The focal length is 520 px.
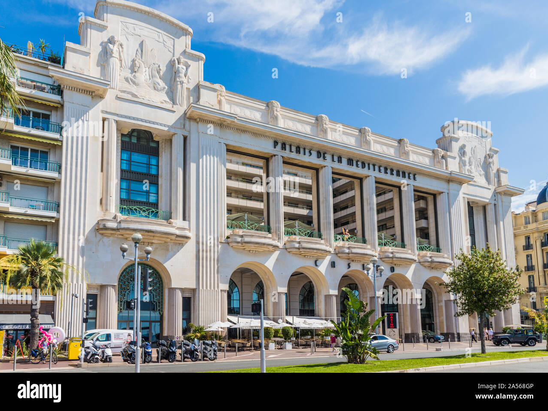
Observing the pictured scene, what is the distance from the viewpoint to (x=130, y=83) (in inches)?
1636

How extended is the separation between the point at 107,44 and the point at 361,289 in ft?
108

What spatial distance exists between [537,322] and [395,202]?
22.6m

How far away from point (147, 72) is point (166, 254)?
15.0 metres

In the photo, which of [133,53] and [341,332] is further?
[133,53]

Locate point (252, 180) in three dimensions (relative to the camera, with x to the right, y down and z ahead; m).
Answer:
(-2.84, -3.39, 70.76)

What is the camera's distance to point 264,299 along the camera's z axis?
159 ft

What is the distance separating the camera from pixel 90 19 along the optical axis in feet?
131

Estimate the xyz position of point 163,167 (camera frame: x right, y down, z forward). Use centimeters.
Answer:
(-921, -316, 4359)

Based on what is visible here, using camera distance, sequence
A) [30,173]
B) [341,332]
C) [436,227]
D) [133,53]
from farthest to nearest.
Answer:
[436,227] → [133,53] → [30,173] → [341,332]

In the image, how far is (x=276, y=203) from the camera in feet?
155

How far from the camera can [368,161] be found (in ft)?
178

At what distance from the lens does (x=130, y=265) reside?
3950cm

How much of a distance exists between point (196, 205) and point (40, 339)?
15263 mm

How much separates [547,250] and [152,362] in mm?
68774

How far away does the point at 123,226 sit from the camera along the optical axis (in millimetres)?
37312

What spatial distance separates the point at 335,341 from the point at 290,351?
4.26 metres

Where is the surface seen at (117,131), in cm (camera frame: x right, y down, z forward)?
(-1237, -585, 4163)

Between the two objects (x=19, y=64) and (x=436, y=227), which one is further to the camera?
(x=436, y=227)

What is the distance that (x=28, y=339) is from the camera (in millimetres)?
33389

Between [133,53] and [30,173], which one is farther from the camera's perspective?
[133,53]

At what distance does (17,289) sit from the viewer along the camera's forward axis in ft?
103

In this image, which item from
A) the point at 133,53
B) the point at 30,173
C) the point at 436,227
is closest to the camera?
the point at 30,173
